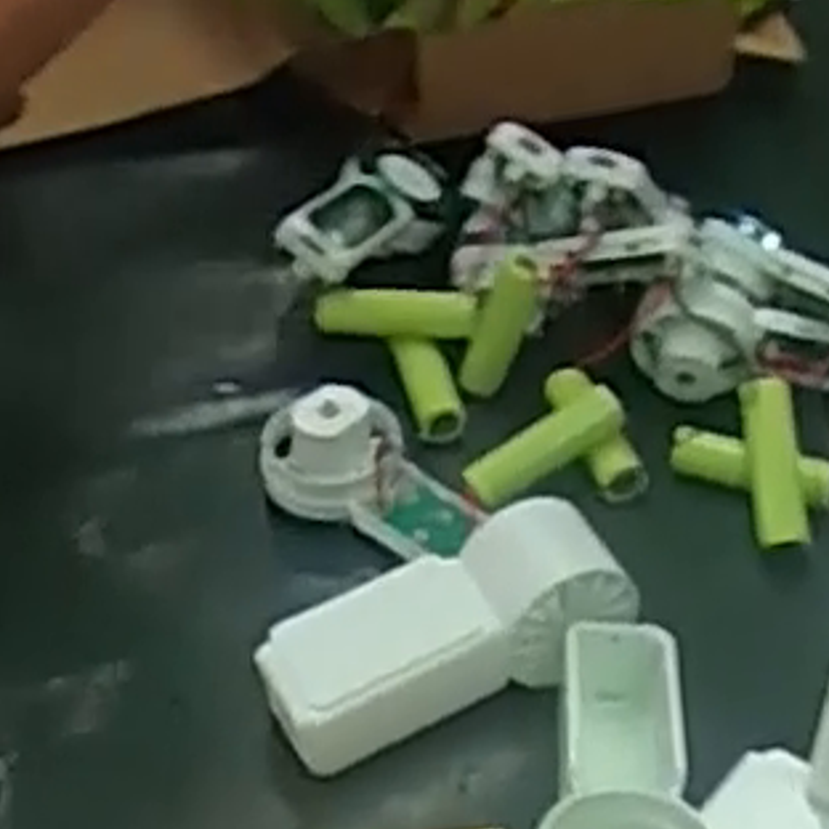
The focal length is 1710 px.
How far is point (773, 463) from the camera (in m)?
0.49
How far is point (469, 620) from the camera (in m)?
0.42
